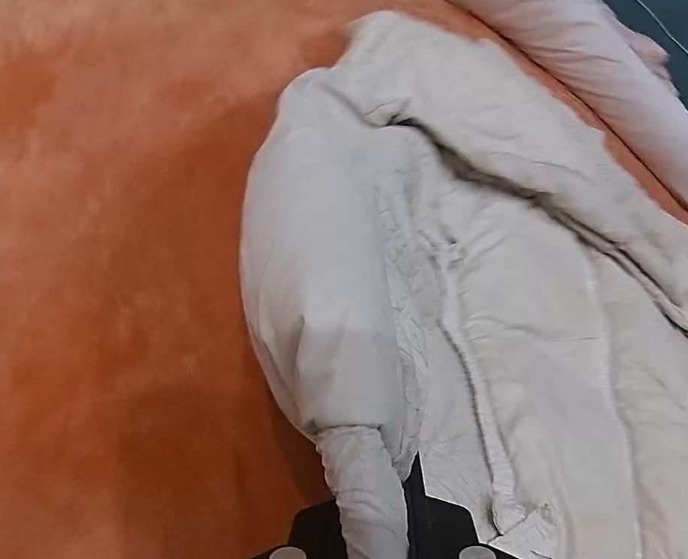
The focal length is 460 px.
Operator: Depth-wise, the pale grey padded jacket at 520,316 or the orange plush bed cover at 10,271: which comes first?
(A) the pale grey padded jacket (B) the orange plush bed cover
Robot: (B) the orange plush bed cover
Operator: Which one is closer to the lens, the spot at 590,64 or the spot at 608,413, in this image?
(A) the spot at 590,64 (B) the spot at 608,413
Robot: (B) the spot at 608,413
Operator: whether the spot at 261,500 is farther from the viewer than the white duvet at 535,1
(A) Yes (B) No
Robot: (B) No
Operator: Can you tell how far the spot at 195,246 is from the camera?
(A) 12.0 cm (B) 24.2 cm
Robot: (B) 24.2 cm
